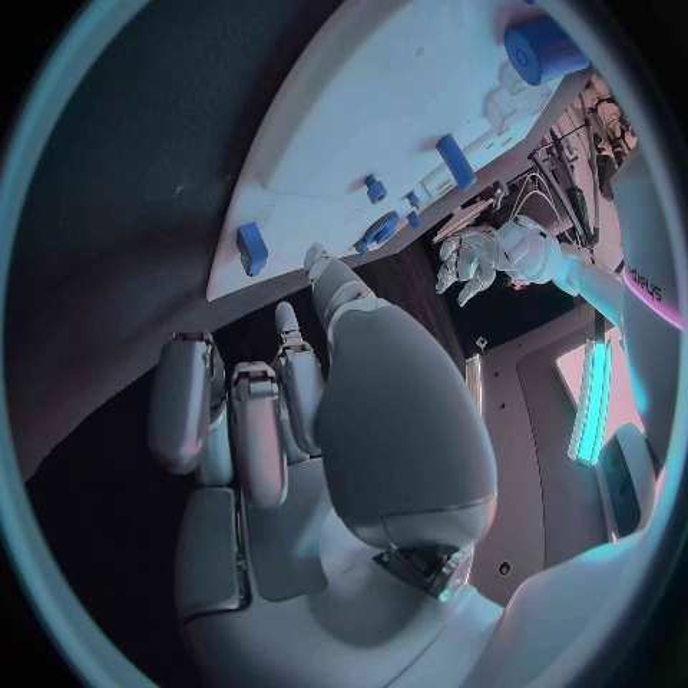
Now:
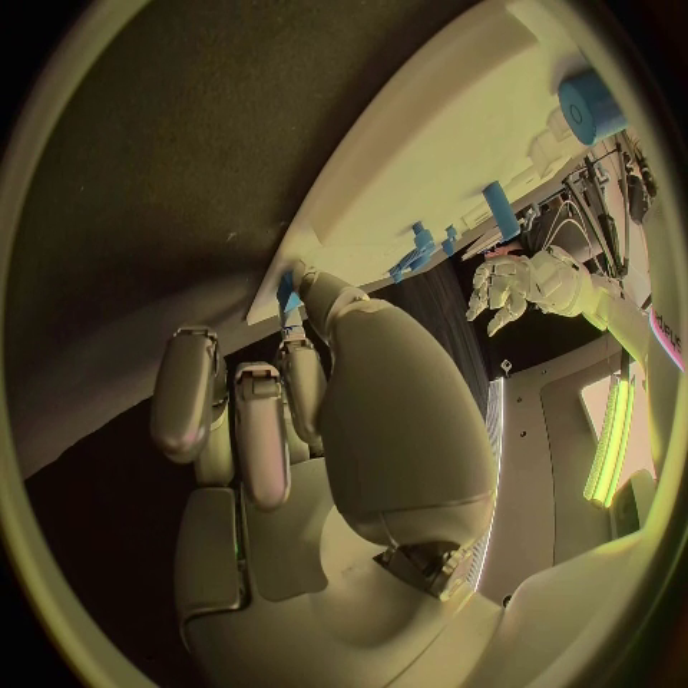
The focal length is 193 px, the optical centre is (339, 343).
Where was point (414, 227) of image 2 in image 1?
[367, 180]
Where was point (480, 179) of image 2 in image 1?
[431, 131]
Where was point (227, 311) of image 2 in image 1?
[183, 283]
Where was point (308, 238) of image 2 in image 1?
[257, 194]
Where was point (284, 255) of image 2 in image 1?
[235, 215]
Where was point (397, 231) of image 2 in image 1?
[349, 184]
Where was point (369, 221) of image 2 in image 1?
[312, 164]
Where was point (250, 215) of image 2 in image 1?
[196, 168]
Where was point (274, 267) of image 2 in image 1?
[226, 228]
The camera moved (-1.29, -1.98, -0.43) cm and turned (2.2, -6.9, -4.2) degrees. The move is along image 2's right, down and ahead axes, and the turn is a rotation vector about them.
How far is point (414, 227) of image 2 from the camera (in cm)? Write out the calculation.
Match in image 1: (367, 180)
Lens distortion: too large to triangulate
Estimated depth ~ 11.8 cm
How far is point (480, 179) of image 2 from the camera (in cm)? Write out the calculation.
Match in image 1: (431, 131)
Lens distortion: too large to triangulate
Estimated depth ~ 8.8 cm
